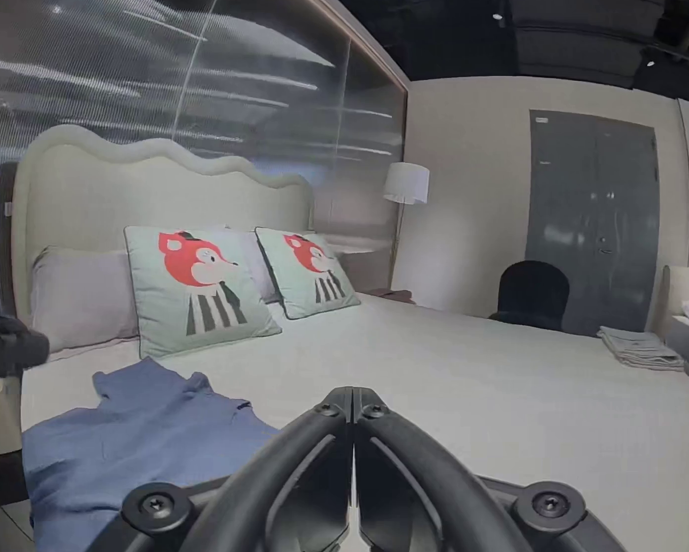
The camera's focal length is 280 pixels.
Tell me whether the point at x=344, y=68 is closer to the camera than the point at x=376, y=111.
yes
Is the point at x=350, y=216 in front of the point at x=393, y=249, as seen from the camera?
yes
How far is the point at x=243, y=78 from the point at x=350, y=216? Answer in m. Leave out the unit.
1.29
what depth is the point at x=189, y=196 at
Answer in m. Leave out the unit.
1.03
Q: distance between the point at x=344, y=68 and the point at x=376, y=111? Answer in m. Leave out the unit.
0.58
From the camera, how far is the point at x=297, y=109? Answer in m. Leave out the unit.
1.53
